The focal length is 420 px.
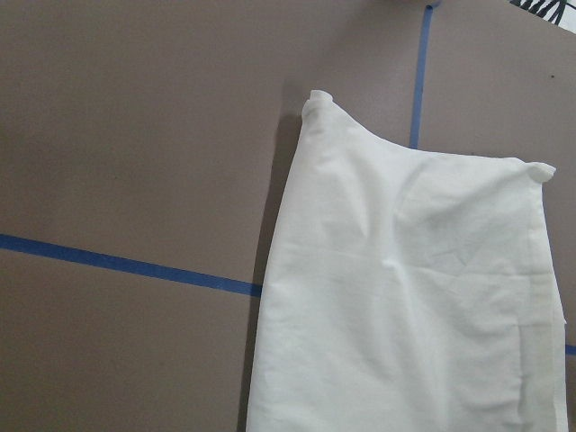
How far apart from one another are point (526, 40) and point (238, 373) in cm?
50.7

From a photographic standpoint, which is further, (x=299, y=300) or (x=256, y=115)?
(x=256, y=115)

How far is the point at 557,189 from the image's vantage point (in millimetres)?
480

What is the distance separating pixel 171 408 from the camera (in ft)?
1.019

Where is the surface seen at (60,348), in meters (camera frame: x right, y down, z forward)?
(-0.161, 0.092, 0.296)

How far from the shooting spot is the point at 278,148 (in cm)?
38.1

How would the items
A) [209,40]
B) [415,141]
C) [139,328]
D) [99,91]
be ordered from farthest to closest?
[415,141] > [209,40] > [99,91] > [139,328]

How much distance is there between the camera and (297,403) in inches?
13.18

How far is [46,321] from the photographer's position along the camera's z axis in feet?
0.972

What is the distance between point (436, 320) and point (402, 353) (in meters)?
0.049

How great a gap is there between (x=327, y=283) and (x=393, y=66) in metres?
0.241

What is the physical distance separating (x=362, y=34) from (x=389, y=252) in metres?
0.227

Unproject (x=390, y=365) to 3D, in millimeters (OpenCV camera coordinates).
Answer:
(89, 129, 366)

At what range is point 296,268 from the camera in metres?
0.355

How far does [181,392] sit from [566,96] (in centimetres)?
54.6

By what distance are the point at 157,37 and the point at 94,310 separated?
234 mm

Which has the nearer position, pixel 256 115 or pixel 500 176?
pixel 256 115

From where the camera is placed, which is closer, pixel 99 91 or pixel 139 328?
pixel 139 328

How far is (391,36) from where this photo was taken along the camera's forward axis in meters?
0.445

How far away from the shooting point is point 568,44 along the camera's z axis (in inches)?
21.00

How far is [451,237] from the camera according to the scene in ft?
1.361

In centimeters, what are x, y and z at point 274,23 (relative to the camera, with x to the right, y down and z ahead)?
(-1.3, -18.7, 40.3)

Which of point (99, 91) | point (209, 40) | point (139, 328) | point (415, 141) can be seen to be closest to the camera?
point (139, 328)
